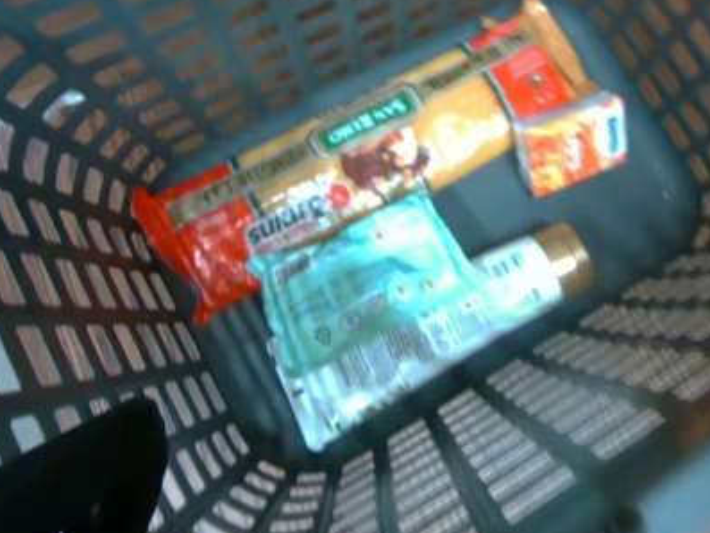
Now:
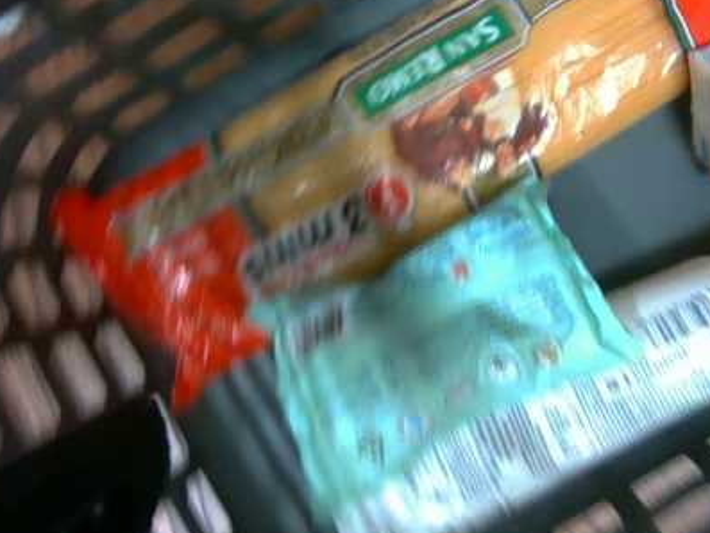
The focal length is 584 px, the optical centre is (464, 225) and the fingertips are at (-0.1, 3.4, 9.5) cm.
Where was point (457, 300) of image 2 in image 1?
[377, 252]
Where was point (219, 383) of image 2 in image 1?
[220, 323]
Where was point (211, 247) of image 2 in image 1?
[228, 222]
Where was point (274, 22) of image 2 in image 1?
[273, 97]
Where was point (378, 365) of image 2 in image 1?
[329, 287]
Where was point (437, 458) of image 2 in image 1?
[362, 355]
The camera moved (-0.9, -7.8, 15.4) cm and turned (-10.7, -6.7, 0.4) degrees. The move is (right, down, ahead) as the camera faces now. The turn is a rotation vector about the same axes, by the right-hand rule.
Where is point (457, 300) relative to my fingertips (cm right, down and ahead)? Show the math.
In image 1: (377, 252)
Lens distortion: small
Corrected for the turn = (377, 252) rotated by (10.7, 6.7, -0.4) degrees = (445, 143)
Parallax in y = 143 - 300 = -157 px
Pixels from centre = 143 - 225 = -82 px
Depth = (focal length * move down - pixels from centre * move ahead) / parallax = (584 * (-7.8) - (-82) * 15.4) / (-157) = (-4555.2 - (-1262.8)) / (-157) = -3292.4 / (-157) = 21.0 cm
Right of the camera = (x - centre x) * depth / focal length = (457 - 464) * 21.0 / 584 = -0.3 cm
Down from the camera = (y - centre y) * depth / focal length = (300 - 225) * 21.0 / 584 = 2.7 cm
Offset = (right, down, depth) - fingertips = (-0.3, 2.7, 21.0) - (-0.1, 3.4, 9.5) = (-0.2, -0.7, 11.5) cm
Between the fingers? no
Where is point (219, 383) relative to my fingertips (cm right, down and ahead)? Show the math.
In image 1: (220, 323)
Lens distortion: small
Corrected for the turn = (220, 323) rotated by (10.7, 6.7, -0.4) degrees = (300, 213)
Parallax in y = 213 - 383 = -170 px
Pixels from centre = 213 - 225 = -12 px
Depth = (focal length * move down - pixels from centre * move ahead) / parallax = (584 * (-7.8) - (-12) * 15.4) / (-170) = (-4555.2 - (-184.8)) / (-170) = -4370.4 / (-170) = 25.7 cm
Right of the camera = (x - centre x) * depth / focal length = (219 - 464) * 25.7 / 584 = -10.8 cm
Down from the camera = (y - centre y) * depth / focal length = (383 - 225) * 25.7 / 584 = 7.0 cm
Offset = (right, down, depth) - fingertips = (-10.8, 7.0, 25.7) - (-0.1, 3.4, 9.5) = (-10.7, 3.6, 16.2) cm
Between the fingers? no
